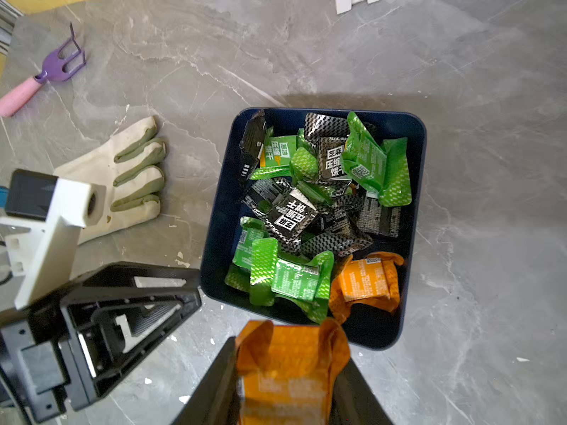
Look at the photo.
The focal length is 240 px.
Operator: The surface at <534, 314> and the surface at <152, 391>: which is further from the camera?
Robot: The surface at <152, 391>.
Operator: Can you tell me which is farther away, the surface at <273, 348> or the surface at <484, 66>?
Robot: The surface at <484, 66>.
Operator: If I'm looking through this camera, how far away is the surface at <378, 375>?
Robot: Approximately 23.1 cm.
